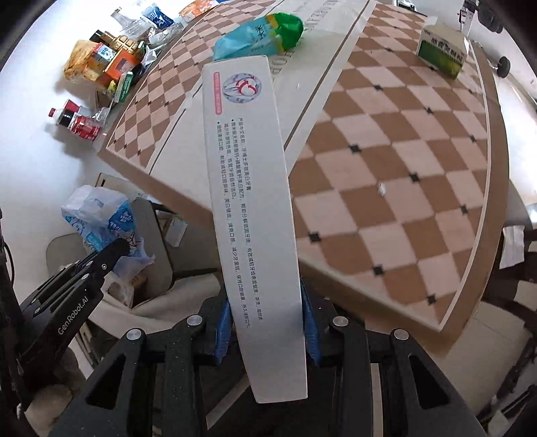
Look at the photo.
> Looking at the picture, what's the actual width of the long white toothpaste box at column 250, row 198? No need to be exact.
4 centimetres
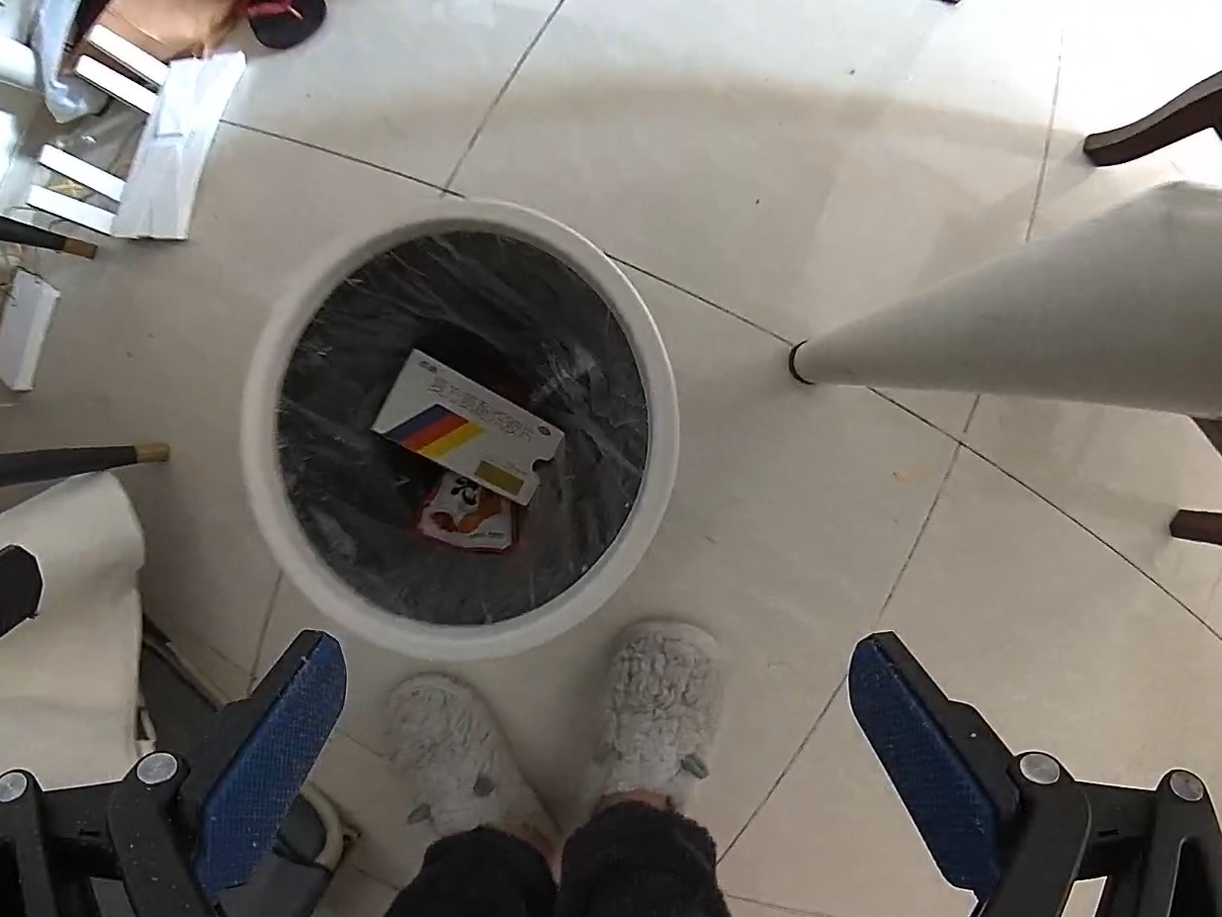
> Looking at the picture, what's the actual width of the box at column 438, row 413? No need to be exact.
7 centimetres
